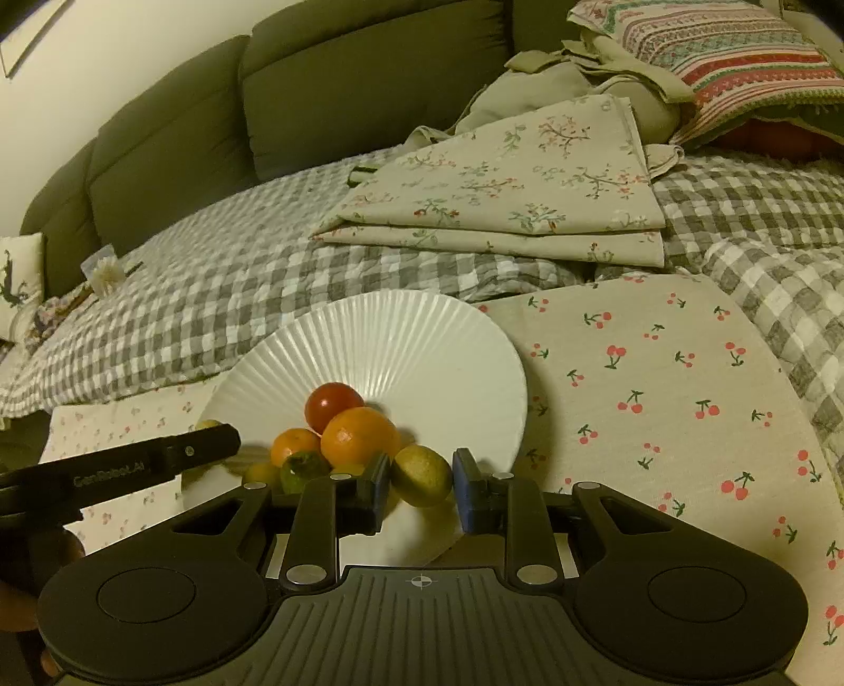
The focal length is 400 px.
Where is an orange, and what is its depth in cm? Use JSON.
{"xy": [358, 434], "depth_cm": 19.6}
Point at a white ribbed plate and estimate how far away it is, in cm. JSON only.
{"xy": [420, 355], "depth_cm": 25.1}
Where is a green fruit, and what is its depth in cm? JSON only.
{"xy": [306, 465], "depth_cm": 18.7}
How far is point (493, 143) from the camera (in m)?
0.379
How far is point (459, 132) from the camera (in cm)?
46.5
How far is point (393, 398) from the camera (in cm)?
25.1
